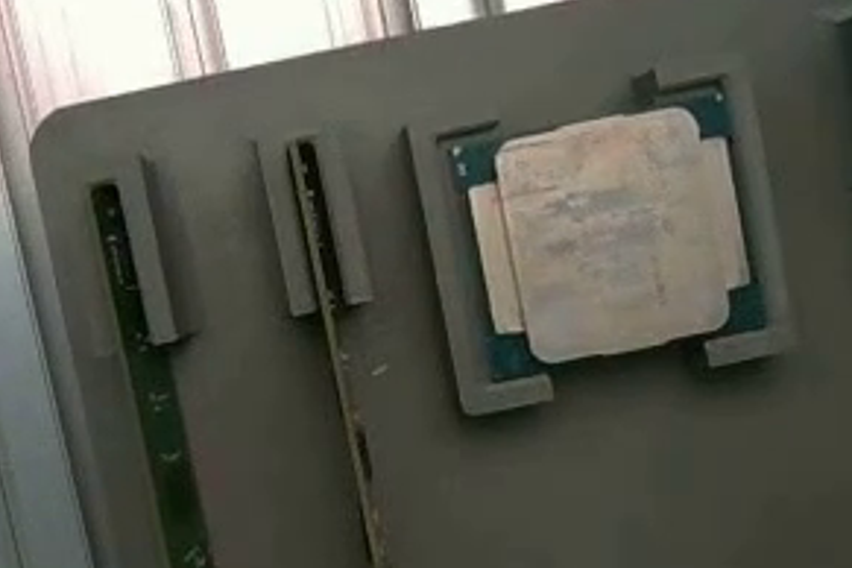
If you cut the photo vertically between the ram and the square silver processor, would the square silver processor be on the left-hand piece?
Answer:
No
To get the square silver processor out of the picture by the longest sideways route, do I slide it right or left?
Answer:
Left
